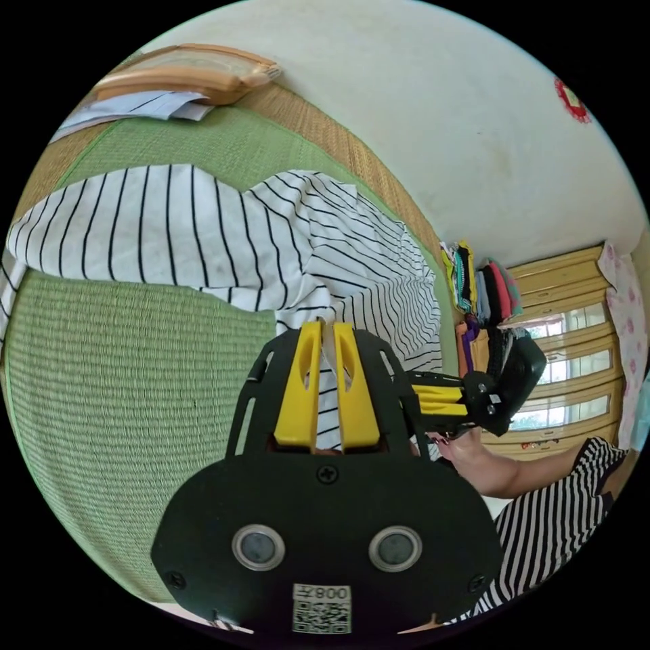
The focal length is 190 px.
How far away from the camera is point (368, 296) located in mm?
321

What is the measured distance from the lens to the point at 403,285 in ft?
1.446

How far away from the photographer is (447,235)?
101.2 cm

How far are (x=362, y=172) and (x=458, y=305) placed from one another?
90.0 centimetres

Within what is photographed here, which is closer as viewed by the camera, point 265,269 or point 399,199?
point 265,269

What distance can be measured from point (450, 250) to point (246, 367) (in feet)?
4.179

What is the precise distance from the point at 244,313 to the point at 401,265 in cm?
43.1

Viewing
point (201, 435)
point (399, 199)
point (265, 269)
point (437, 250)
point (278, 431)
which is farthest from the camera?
point (437, 250)

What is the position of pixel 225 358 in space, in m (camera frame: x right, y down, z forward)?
(-0.098, 0.026, 0.165)

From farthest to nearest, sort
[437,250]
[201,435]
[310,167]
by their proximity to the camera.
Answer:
[437,250] > [310,167] > [201,435]

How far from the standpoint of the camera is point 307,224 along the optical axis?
0.255 metres

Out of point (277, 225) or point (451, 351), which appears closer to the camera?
point (277, 225)

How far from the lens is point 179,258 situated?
5.17 inches

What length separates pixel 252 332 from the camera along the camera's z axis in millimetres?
188

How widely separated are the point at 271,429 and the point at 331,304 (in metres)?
0.183

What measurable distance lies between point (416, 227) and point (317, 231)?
2.091ft

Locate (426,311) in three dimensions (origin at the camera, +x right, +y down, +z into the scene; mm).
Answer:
(298, -59, 531)

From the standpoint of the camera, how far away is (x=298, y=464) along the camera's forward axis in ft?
0.161

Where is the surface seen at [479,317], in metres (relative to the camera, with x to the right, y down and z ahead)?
(1.106, -0.102, 1.134)

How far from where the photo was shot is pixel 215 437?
0.144 meters

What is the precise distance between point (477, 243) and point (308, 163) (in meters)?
1.361

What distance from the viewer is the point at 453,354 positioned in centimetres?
76.8

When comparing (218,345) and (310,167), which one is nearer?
(218,345)
